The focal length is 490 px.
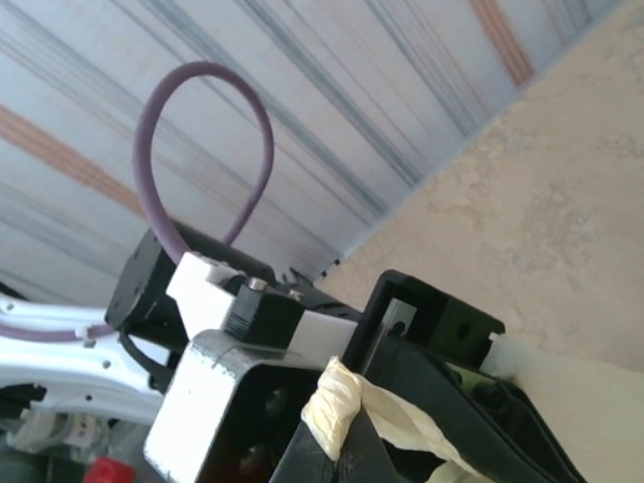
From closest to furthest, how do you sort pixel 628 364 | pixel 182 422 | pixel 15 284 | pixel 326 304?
pixel 182 422 → pixel 326 304 → pixel 628 364 → pixel 15 284

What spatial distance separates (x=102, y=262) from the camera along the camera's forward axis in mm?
727

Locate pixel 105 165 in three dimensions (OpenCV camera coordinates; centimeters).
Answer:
(-28.4, -9.9, 64.8)

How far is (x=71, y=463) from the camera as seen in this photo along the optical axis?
3.250 feet

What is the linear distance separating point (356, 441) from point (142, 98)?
0.62 meters

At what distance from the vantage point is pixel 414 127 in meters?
0.75

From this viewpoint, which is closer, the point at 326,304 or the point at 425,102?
the point at 326,304

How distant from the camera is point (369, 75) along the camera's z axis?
0.68 m

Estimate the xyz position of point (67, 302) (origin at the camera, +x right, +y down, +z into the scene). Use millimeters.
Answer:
(-389, 94, 749)

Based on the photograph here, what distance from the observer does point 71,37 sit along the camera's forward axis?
0.56 m

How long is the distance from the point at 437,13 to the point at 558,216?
32.0 centimetres

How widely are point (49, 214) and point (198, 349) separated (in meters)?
0.63

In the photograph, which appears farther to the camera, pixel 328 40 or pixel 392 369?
pixel 328 40

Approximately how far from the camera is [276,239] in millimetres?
794

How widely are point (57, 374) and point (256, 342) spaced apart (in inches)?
9.76

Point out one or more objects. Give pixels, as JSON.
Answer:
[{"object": "cream strip", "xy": [336, 404]}]

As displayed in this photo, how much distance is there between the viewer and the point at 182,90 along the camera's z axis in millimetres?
621

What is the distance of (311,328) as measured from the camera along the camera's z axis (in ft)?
0.56
